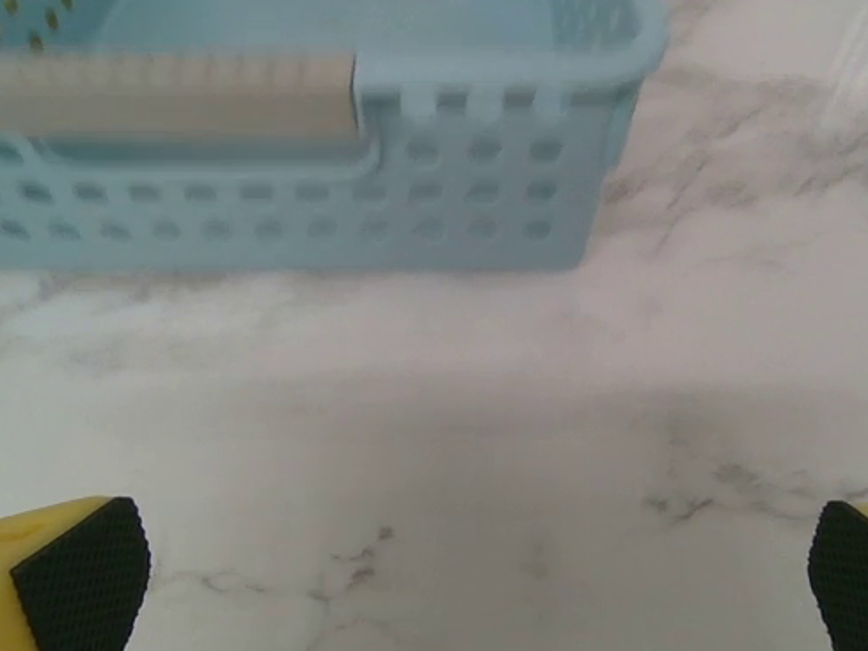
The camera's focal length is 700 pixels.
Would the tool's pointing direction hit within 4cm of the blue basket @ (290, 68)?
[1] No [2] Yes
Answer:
1
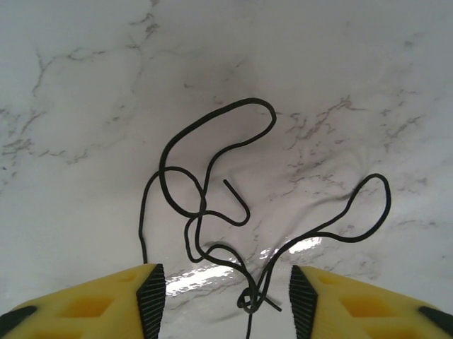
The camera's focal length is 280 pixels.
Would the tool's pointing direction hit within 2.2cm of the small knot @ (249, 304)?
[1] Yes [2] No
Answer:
2
